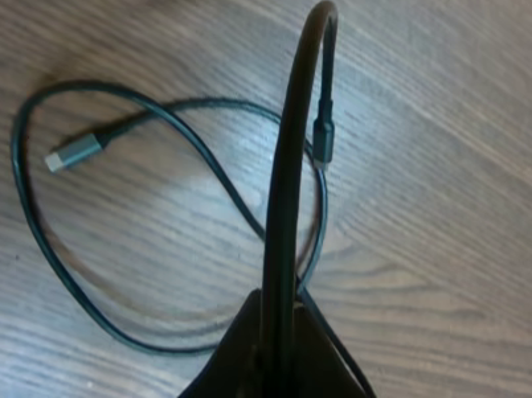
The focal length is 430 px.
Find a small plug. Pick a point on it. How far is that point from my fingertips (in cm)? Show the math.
Where the fingertips would meet: pixel (277, 312), depth ~ 9.5 cm
Small plug: pixel (70, 154), depth ~ 21.8 cm
Ahead = object depth - fingertip depth = 21.8 - 9.5 = 12.3 cm
Right of the fingertips ~ -10.6 cm
Down from the fingertips ~ -3.7 cm
Distance = sqrt(ahead**2 + right**2 + down**2) = sqrt(12.3**2 + (-10.6)**2 + (-3.7)**2) = 16.7 cm
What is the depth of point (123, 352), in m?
0.248
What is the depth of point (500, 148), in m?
0.278
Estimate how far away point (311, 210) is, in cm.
25.6
